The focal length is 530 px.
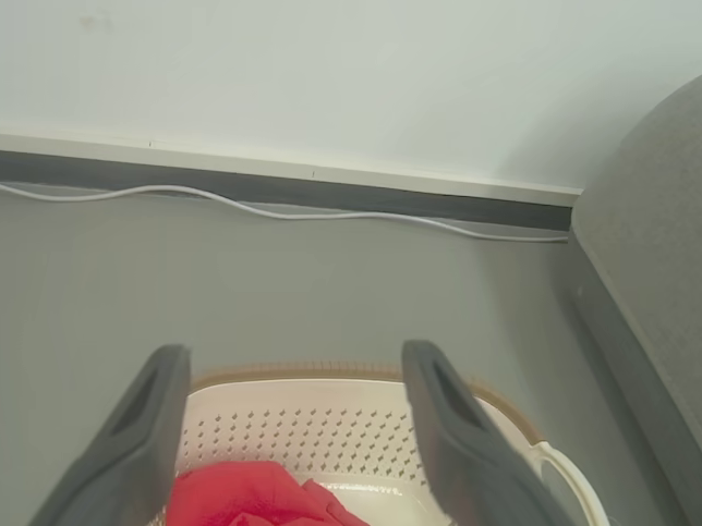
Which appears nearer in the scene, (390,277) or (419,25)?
(419,25)

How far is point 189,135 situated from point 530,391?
0.534 meters

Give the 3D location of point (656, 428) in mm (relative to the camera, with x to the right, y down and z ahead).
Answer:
(314, 170, 550)

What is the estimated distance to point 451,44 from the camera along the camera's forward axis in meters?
0.657

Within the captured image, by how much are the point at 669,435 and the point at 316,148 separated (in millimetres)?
529

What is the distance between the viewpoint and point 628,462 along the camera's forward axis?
23.74 inches

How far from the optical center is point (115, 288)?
608mm

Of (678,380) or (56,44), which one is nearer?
(678,380)

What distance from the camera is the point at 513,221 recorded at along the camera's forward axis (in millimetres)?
873

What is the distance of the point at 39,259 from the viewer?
24.00 inches

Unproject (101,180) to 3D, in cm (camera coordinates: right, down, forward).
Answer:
(-33.6, -11.3, 71.0)

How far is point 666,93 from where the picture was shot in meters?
0.745

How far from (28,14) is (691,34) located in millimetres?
760

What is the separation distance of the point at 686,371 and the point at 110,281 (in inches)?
24.04

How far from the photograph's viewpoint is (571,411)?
2.088 ft

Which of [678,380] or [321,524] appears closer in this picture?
[321,524]

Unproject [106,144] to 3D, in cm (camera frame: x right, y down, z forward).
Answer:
(-31.2, -15.3, 67.6)

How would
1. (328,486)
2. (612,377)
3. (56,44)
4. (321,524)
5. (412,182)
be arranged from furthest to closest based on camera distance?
(412,182), (612,377), (56,44), (328,486), (321,524)

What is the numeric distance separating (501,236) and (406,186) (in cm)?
17.5

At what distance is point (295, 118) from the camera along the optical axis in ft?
2.294

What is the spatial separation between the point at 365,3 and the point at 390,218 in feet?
0.997

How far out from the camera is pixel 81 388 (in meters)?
0.508

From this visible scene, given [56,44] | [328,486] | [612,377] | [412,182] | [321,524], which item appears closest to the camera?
[321,524]
